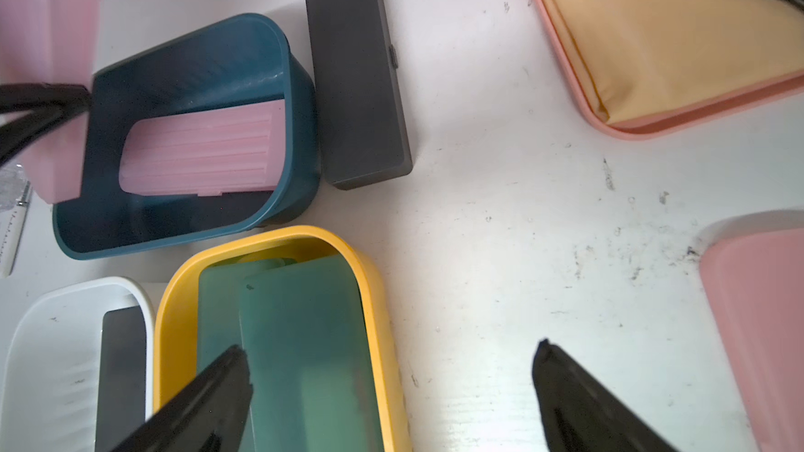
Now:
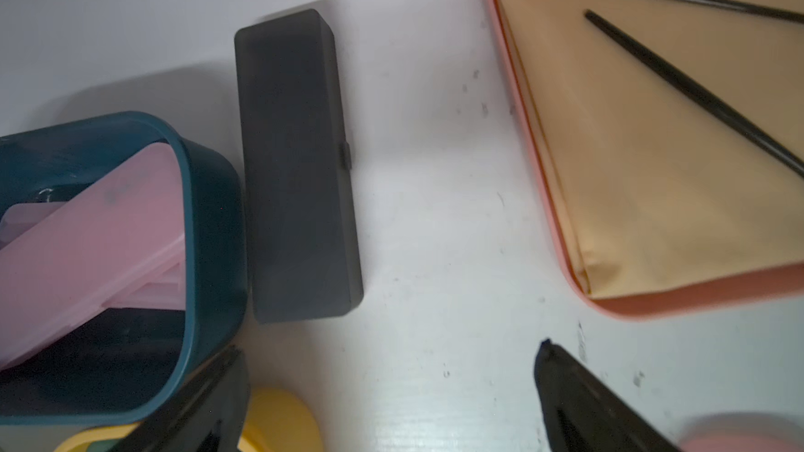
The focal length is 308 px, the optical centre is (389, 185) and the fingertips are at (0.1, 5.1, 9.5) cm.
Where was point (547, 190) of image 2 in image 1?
[564, 52]
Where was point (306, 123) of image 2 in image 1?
[362, 30]
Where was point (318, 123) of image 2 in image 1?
[371, 28]
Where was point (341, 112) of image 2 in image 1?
[388, 26]
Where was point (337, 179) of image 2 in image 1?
[389, 71]
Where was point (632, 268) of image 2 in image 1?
[644, 91]
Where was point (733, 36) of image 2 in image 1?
out of view
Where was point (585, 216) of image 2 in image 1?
[599, 64]
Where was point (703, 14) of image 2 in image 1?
out of view
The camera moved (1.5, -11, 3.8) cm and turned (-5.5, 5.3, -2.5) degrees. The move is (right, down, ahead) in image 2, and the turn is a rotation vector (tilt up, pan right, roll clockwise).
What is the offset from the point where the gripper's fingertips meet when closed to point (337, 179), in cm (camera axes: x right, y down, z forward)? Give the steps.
In image 1: (389, 71)
Lens distortion: small
With the camera's turn undone = (389, 71) rotated by (5.5, -5.3, 2.5) degrees = (366, 35)
Parallax in y = 35 - 179 = -144 px
Pixels from centre = 35 - 185 = -150 px
Depth = (focal length × move down - pixels from centre × move ahead) / parallax = (308 × (-11) - (-150) × 3.8) / (-144) = (-3388 - (-570)) / (-144) = -2818 / (-144) = 19.6 cm
Right of the camera = (x - centre x) × depth / focal length = (337 - 389) × 19.6 / 308 = -3.3 cm
Down from the camera = (y - centre y) × depth / focal length = (179 - 185) × 19.6 / 308 = -0.4 cm
From the fingertips = (right, down, depth) - fingertips = (-3.3, -0.4, 19.6) - (0.1, 5.1, 9.5) = (-3.4, -5.5, 10.1) cm
Between the fingers? no
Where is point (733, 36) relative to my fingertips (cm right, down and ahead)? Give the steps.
In image 1: out of view, so can't triangulate
Estimated depth ≈ 17.9 cm
Right of the camera ≈ 20.1 cm
Down from the camera ≈ -8.1 cm
From the fingertips = (right, down, depth) - fingertips = (20.1, -8.1, 17.9) - (0.1, 5.1, 9.5) = (20.0, -13.2, 8.4) cm
Between the fingers? no
